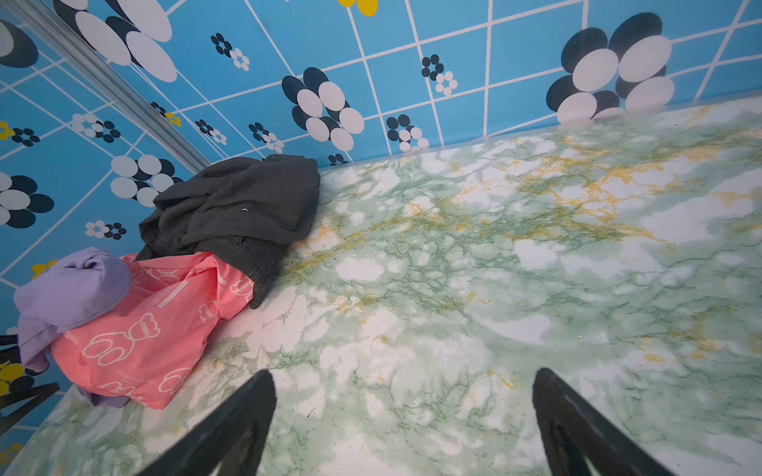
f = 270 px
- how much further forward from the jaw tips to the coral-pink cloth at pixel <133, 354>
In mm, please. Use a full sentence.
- Along the tool axis, the coral-pink cloth at pixel <133, 354> sits beyond the tool tip by 154 millimetres.
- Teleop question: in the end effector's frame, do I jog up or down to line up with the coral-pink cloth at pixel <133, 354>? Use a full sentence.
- To aim directly at the coral-pink cloth at pixel <133, 354>, the end effector must shift, in its own frame, down.
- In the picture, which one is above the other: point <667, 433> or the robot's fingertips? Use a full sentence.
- The robot's fingertips appear above point <667, 433> in the picture.
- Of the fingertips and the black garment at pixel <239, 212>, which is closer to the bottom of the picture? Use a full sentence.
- The fingertips are nearer the bottom of the picture than the black garment at pixel <239, 212>.
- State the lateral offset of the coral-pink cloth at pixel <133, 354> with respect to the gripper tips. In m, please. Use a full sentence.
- Laterally, the coral-pink cloth at pixel <133, 354> lies away from the gripper tips by 0.305 metres to the left.
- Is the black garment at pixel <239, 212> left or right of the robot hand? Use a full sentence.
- Compared with the jaws, the black garment at pixel <239, 212> is off to the left.
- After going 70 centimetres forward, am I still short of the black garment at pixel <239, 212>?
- no
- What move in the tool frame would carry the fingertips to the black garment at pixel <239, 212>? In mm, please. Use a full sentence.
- In the gripper frame, the offset from the fingertips to the black garment at pixel <239, 212> is 252 millimetres to the left, 77 millimetres down and 328 millimetres forward.
